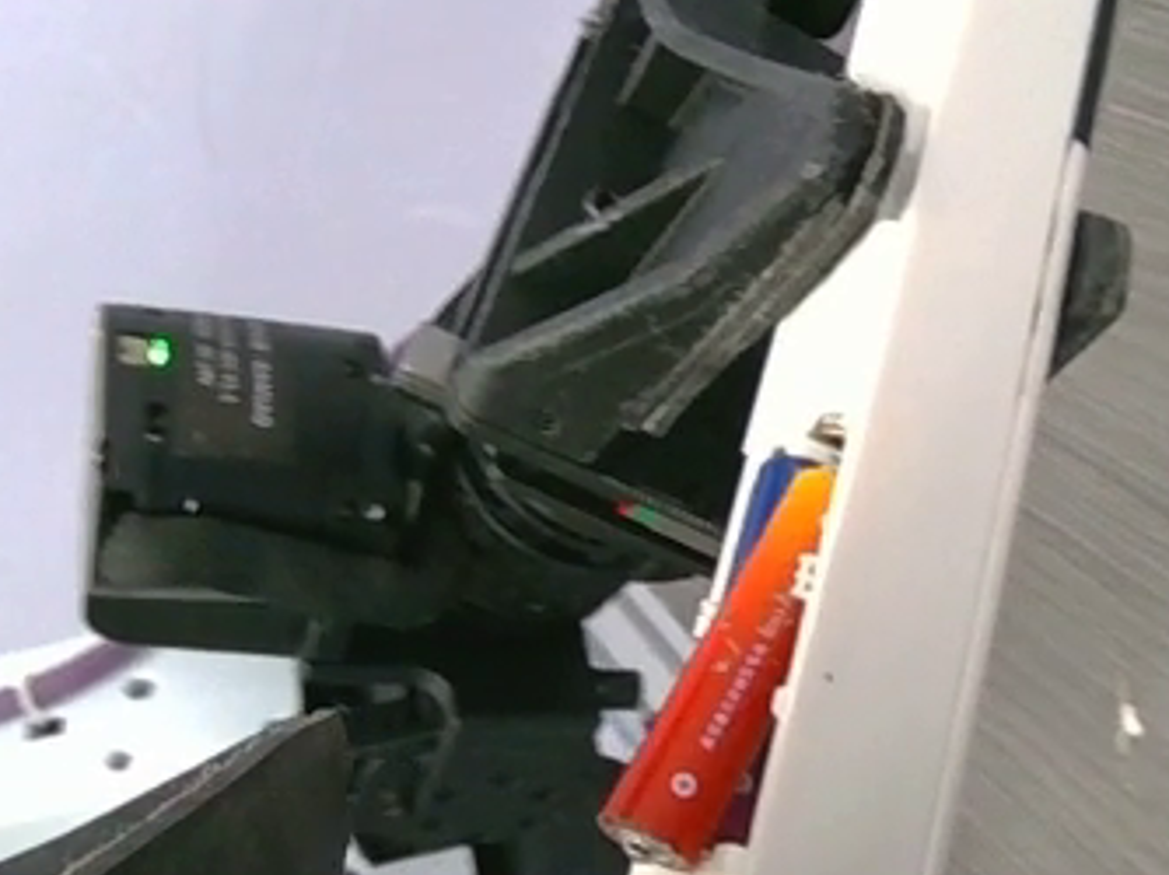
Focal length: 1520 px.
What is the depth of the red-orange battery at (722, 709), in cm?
14.9
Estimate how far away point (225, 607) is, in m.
0.289
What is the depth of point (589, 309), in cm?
18.9
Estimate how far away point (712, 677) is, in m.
0.145
